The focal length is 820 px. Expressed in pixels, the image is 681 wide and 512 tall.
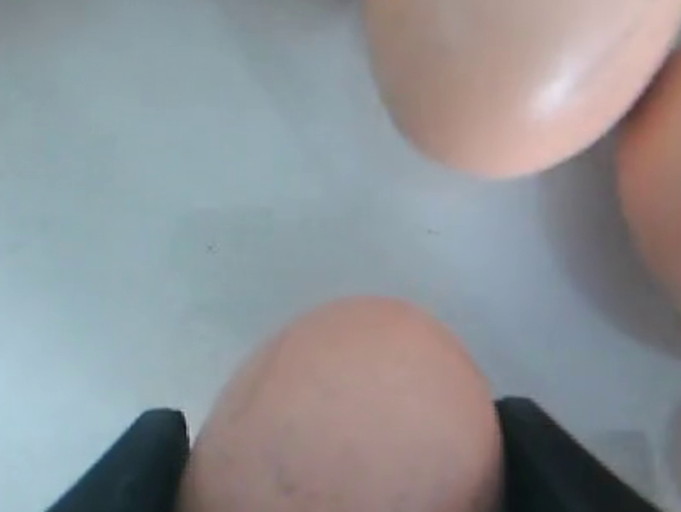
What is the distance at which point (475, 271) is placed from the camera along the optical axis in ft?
0.468

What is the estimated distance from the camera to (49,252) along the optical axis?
0.138m

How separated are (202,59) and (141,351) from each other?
0.050 m

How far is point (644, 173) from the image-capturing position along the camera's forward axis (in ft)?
0.362

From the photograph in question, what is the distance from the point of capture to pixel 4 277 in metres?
0.137

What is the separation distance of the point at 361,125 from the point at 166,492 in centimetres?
6.8

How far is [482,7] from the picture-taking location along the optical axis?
0.093m

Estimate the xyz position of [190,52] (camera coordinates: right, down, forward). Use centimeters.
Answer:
(-2.5, -3.4, 13.7)

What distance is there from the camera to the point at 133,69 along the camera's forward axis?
0.136 meters

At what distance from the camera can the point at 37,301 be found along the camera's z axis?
0.453 feet

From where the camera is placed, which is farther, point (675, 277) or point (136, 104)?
point (136, 104)

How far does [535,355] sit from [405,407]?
5.9 centimetres

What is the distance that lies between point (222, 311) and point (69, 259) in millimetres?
27

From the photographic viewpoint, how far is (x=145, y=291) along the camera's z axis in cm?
13.9

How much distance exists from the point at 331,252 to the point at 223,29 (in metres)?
0.041

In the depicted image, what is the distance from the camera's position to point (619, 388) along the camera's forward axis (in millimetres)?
145

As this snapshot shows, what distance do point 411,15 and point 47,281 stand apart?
77 mm

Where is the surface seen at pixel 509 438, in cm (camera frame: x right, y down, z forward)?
(2.1, 2.3, 10.5)

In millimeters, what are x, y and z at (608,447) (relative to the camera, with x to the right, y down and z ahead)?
(46, 33, 146)

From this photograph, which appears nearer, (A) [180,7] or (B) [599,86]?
(B) [599,86]

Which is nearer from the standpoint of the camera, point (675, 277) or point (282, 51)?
point (675, 277)
